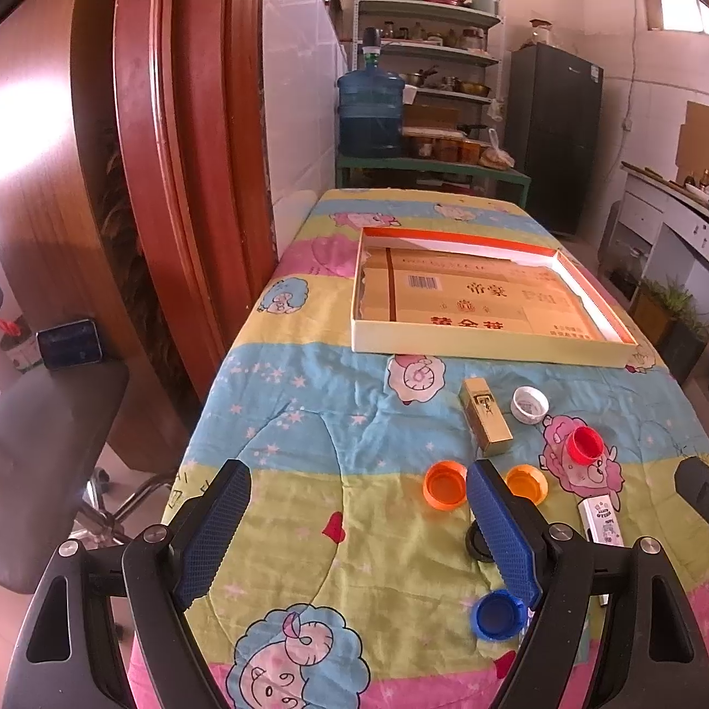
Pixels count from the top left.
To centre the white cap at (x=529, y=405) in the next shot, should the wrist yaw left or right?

right

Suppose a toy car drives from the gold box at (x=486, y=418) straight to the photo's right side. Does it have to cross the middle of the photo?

no

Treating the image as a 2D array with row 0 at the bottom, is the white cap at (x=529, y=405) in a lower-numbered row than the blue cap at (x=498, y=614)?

no

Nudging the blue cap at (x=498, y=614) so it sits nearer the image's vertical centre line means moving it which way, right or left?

left

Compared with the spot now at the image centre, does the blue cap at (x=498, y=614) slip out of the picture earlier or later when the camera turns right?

later

